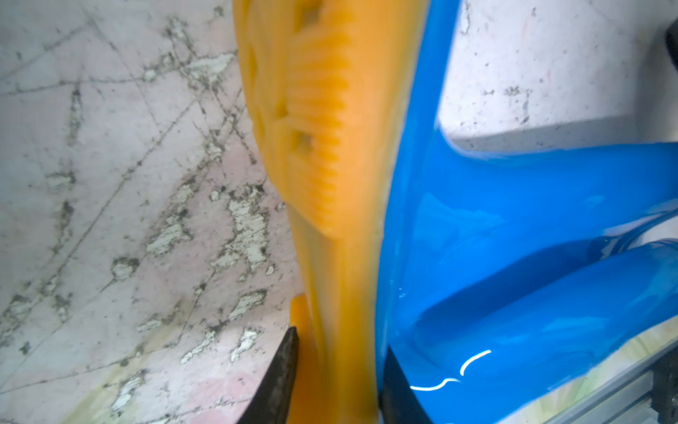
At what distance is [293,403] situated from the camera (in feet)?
0.25

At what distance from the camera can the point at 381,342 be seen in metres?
0.07

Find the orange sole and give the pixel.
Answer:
(329, 147)

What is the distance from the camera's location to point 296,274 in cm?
11.8

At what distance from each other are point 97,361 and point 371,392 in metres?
0.12

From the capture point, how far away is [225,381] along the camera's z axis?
118 mm

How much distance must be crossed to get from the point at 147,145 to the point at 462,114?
0.477 feet

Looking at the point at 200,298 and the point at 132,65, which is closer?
the point at 132,65

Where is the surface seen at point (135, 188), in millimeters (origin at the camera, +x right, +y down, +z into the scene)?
(-79, -7, 94)

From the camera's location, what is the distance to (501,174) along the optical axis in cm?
13.2

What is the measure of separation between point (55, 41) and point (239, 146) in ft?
0.21

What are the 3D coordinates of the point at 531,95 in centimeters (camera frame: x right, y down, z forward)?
(11.2, -5.9, 13.4)

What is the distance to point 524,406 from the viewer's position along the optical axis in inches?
7.19

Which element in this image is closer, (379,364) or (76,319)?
(379,364)

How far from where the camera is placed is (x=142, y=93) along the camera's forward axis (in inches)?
3.54

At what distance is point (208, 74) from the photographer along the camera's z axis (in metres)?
0.09

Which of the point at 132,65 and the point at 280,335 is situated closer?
the point at 132,65
